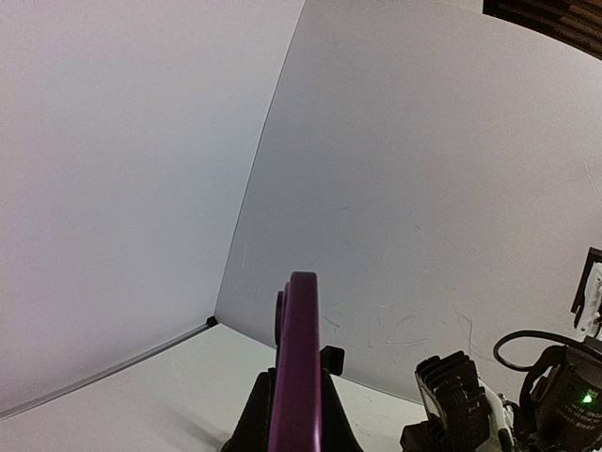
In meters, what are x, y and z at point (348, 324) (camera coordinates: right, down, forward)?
(0.132, 0.242, 0.718)

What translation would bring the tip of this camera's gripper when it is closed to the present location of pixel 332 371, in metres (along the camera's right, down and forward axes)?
(0.048, 0.125, 0.256)

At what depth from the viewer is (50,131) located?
0.971 feet

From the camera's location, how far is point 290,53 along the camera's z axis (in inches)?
30.14

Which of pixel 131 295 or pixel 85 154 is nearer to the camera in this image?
pixel 85 154

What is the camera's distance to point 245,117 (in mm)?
694

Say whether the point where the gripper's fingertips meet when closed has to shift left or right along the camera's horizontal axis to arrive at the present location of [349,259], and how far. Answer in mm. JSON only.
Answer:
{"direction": "right", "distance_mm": 131}

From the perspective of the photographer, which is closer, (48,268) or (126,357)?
(48,268)

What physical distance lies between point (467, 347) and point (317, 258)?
0.418 metres

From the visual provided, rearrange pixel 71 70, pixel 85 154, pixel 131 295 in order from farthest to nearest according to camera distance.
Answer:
pixel 131 295
pixel 85 154
pixel 71 70

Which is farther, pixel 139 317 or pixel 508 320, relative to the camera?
pixel 508 320

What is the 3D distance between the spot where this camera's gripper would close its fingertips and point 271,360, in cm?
65.0

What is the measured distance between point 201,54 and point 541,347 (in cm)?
96.3

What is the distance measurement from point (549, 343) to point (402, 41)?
818 millimetres

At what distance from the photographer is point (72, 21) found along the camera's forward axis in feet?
0.869

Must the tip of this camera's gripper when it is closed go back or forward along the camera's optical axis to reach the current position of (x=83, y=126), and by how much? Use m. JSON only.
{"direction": "forward", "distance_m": 0.246}

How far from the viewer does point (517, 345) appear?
58.7 centimetres

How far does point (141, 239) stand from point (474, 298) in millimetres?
695

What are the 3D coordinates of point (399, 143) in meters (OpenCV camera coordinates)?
(0.242, -0.175, 0.684)

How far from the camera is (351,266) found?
72.2cm

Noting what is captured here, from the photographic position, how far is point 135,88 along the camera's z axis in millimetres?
399

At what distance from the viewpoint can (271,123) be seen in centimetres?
78.4

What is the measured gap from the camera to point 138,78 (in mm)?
396

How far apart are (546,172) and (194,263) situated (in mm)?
830

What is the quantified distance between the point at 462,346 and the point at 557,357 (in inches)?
22.16

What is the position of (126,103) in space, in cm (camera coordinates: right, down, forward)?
(-23.5, -16.7, 39.3)

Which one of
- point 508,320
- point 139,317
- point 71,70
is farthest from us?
point 508,320
